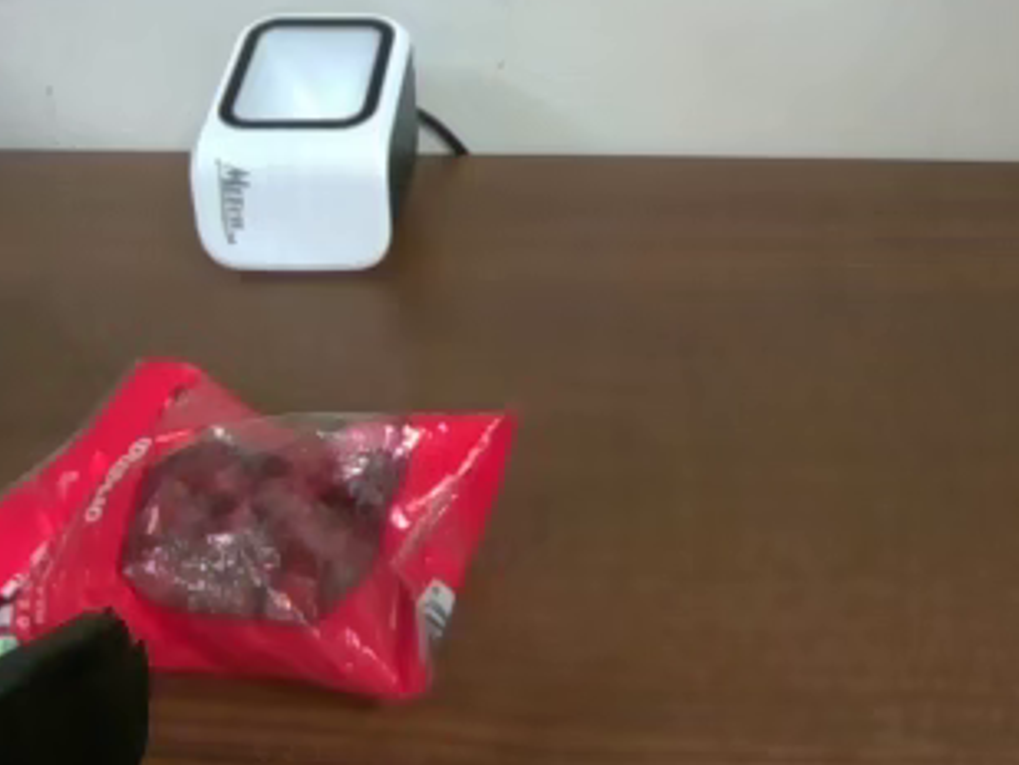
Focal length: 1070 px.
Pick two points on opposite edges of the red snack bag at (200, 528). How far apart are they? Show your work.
True size ≈ 8.8 cm
Edges: (182, 667), (220, 386)
Apparent size = √((220 - 182)² + (667 - 386)²) = 284 px
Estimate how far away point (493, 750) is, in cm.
27.9
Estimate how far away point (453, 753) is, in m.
0.278
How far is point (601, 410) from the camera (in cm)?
41.0
